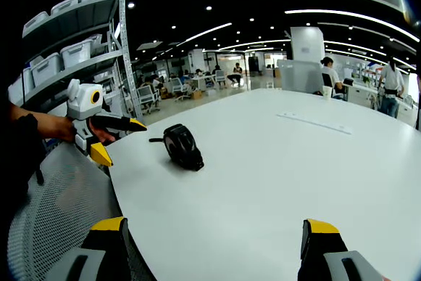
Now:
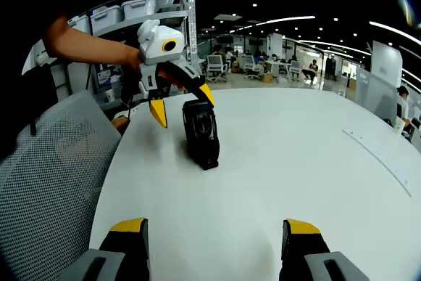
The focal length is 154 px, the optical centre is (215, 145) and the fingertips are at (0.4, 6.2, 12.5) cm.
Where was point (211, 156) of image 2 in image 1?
[197, 160]
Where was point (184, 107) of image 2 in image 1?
[166, 133]
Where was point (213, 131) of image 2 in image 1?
[193, 143]
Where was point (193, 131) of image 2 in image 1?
[181, 146]
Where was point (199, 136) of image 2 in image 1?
[186, 148]
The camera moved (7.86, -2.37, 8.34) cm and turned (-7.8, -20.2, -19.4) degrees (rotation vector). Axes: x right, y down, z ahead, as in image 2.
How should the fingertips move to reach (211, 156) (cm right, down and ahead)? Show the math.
Same point in image 1: (197, 160)
Lens distortion: small
With the camera's turn undone = (197, 160) rotated by (7.8, 20.2, 19.4) degrees = (251, 142)
Shift in x = 251 − 211 = 40 px
Pixels from centre = 251 − 215 = 36 px
Depth = (focal length × move right − pixels from centre × move ahead) / shift = (154 × 7.86 − 36 × 8.34) / 40 = (1210.44 − 300.24) / 40 = 910.2 / 40 = 22.8 cm
Right of the camera = (x − centre x) × depth / focal length = (211 − 215) × 22.8 / 154 = -0.6 cm
Down from the camera = (y − centre y) × depth / focal length = (156 − 145) × 22.8 / 154 = 1.6 cm
From the fingertips = (right, down, depth) − fingertips = (-0.6, 1.6, 22.8) − (0.4, 6.2, 12.5) = (-1.0, -4.6, 10.3) cm
Between the fingers? no
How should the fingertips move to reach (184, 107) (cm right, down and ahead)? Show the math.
Same point in image 1: (166, 133)
Lens distortion: small
With the camera's turn undone = (166, 133) rotated by (7.8, 20.2, 19.4) degrees = (231, 106)
Shift in x = 231 − 184 = 47 px
Pixels from centre = 231 − 215 = 16 px
Depth = (focal length × move right − pixels from centre × move ahead) / shift = (154 × 7.86 − 16 × 8.34) / 47 = (1210.44 − 133.44) / 47 = 1077 / 47 = 22.9 cm
Right of the camera ≈ -4.8 cm
Down from the camera ≈ -5.8 cm
From the fingertips = (right, down, depth) − fingertips = (-4.8, -5.8, 22.9) − (0.4, 6.2, 12.5) = (-5.2, -12.0, 10.4) cm
Between the fingers? no
